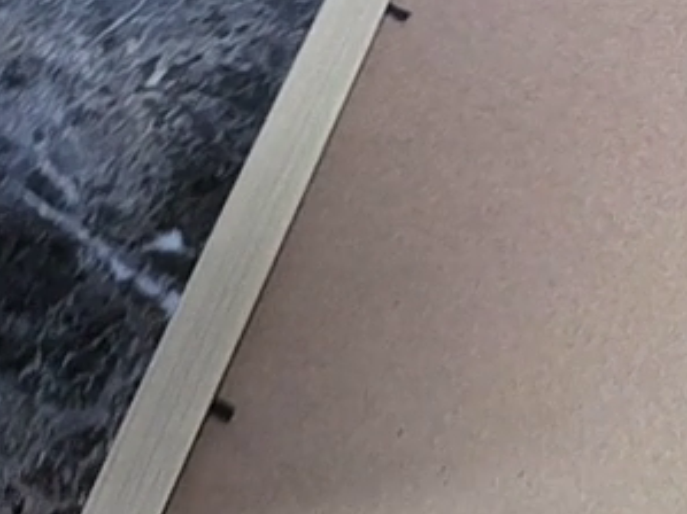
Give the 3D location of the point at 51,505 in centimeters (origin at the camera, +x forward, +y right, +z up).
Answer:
(20.1, -7.9, -7.1)

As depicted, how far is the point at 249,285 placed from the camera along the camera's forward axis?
0.209m

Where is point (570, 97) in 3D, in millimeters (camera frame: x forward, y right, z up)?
(242, 73, 50)

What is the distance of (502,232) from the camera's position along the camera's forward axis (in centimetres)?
22.5

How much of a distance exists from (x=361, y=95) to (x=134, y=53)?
75 mm

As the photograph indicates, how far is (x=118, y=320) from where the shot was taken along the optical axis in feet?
0.717

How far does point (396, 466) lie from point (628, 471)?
69 mm

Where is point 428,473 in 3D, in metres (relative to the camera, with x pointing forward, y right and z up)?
(0.204, 0.023, -0.058)

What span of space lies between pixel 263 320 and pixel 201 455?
0.039 m

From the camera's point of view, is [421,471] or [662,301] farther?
[662,301]

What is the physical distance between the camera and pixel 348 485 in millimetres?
200

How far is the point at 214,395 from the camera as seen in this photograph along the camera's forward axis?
20.0 cm

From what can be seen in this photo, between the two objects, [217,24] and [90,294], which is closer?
[90,294]

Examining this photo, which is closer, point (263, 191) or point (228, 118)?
point (263, 191)

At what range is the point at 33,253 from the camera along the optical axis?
0.218 m

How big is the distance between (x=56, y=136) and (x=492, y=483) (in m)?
0.163

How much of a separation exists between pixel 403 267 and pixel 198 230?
6.1 cm

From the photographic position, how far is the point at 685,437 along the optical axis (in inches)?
8.62

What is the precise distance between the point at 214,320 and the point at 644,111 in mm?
154

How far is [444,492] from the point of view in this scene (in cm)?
20.3

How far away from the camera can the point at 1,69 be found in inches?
9.08
